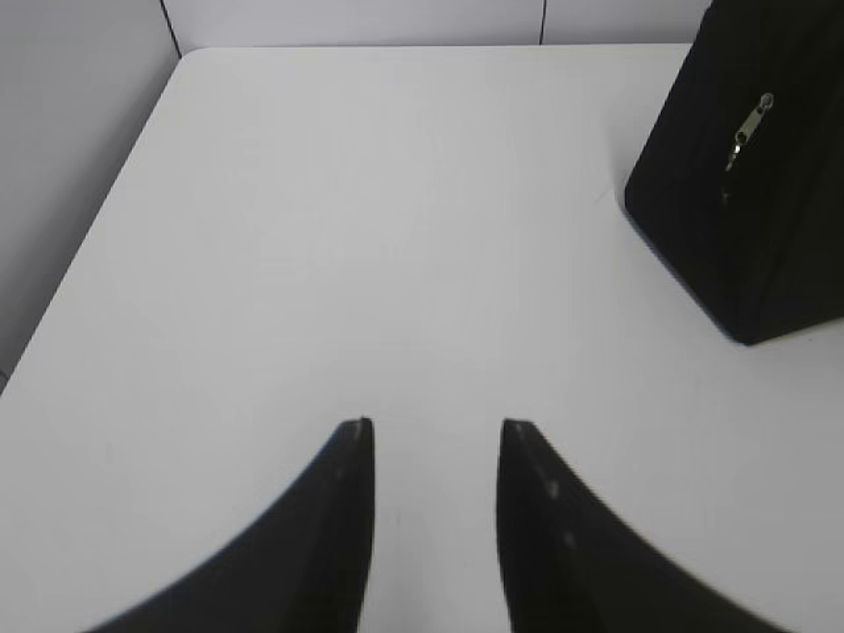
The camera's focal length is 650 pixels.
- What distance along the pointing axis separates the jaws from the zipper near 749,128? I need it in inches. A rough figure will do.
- 11in.
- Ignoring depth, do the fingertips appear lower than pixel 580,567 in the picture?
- No.
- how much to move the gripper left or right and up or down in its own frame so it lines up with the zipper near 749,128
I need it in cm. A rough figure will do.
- Right 18cm / up 3cm.
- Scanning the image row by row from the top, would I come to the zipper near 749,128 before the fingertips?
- Yes.
